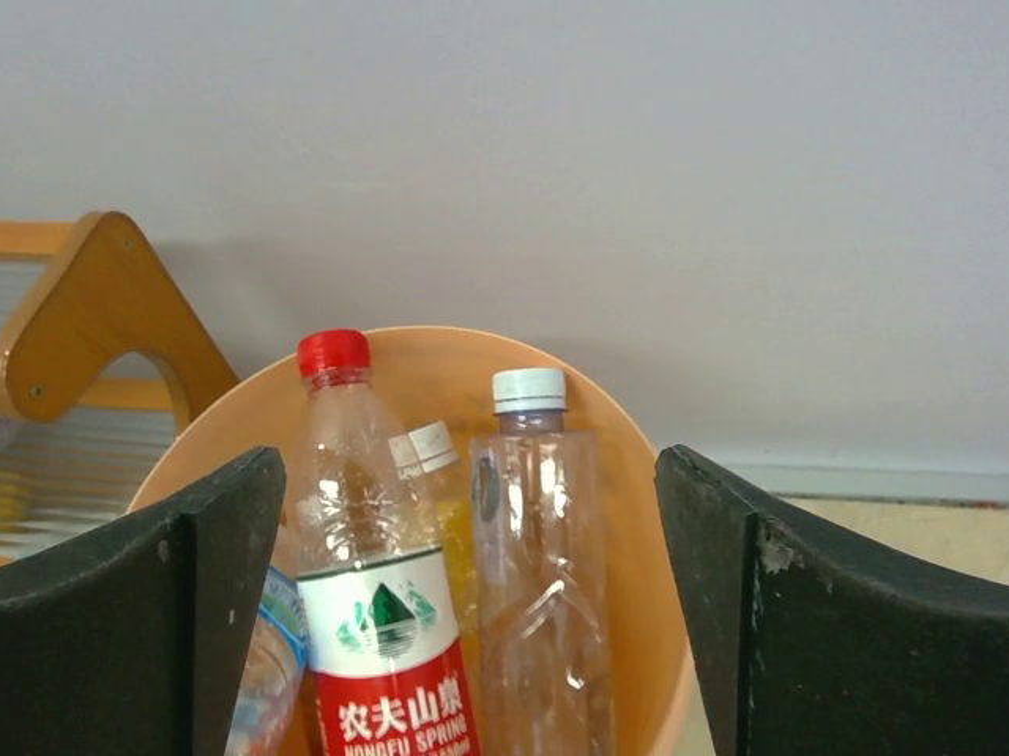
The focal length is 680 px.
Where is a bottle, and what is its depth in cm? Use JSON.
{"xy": [544, 693], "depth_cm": 26.9}
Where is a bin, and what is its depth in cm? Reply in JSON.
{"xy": [437, 361], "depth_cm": 31.5}
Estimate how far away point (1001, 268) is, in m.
0.353
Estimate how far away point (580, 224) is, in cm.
35.1
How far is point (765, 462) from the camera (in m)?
0.534
